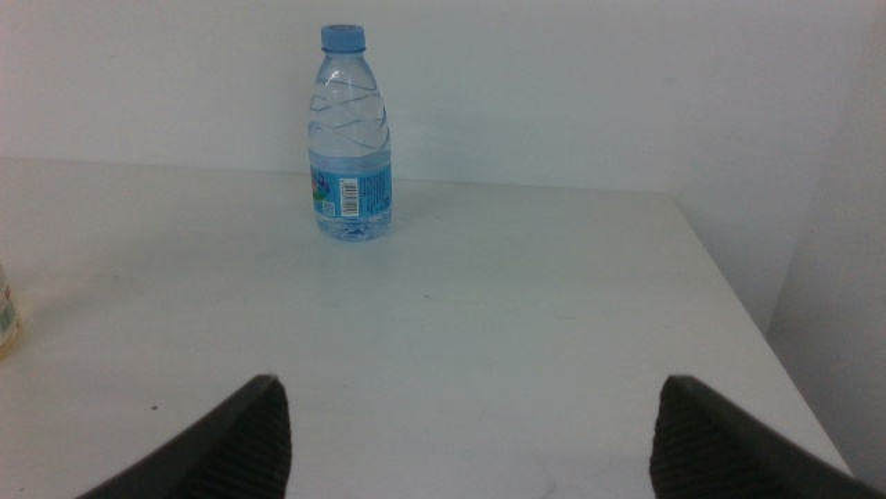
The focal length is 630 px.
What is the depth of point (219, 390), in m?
0.359
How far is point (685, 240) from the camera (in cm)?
55.6
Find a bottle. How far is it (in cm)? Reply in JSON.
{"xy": [349, 136], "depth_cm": 48.3}
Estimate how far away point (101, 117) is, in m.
0.641
